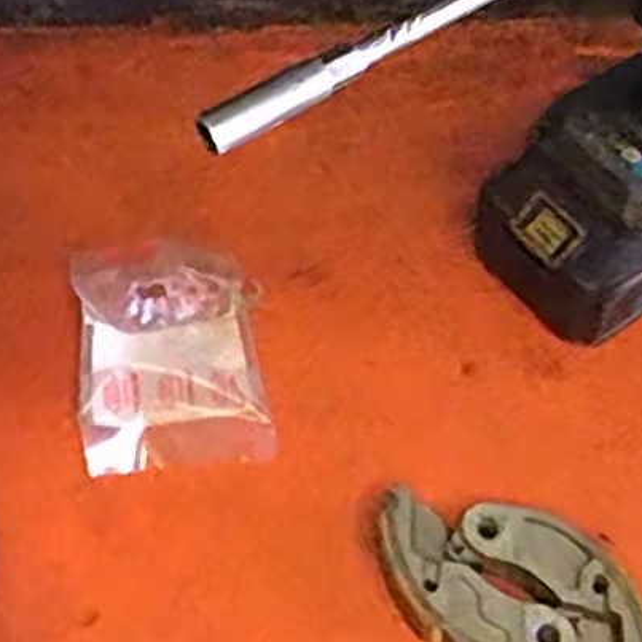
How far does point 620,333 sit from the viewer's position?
0.501 meters

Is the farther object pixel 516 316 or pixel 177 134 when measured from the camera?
pixel 177 134

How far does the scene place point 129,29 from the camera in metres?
0.594

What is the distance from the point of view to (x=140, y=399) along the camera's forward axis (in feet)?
1.545

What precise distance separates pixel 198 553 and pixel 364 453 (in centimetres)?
8.3

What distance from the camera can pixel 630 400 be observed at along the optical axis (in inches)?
19.12

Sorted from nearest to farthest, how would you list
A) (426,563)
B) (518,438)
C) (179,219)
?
(426,563) < (518,438) < (179,219)

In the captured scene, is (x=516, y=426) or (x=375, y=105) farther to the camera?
(x=375, y=105)

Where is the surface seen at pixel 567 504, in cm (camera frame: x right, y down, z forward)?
(10.3, 7.5, 46.2)

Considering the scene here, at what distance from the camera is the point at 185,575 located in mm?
440

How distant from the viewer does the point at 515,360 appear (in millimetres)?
495

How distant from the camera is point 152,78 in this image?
1.916 feet

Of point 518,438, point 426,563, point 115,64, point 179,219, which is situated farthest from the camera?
point 115,64

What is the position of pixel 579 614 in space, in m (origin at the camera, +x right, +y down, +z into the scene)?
(0.096, 0.107, 0.417)

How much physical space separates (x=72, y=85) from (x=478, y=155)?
227mm

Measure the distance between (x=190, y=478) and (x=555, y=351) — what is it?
0.571 feet

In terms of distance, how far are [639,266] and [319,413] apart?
5.99 inches

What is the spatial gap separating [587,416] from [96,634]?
0.730ft

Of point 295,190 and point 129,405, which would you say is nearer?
point 129,405

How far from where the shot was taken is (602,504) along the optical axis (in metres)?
0.460

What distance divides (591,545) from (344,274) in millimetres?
166

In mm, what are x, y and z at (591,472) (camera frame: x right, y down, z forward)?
(114, 63, 468)

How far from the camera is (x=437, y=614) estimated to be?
0.417m
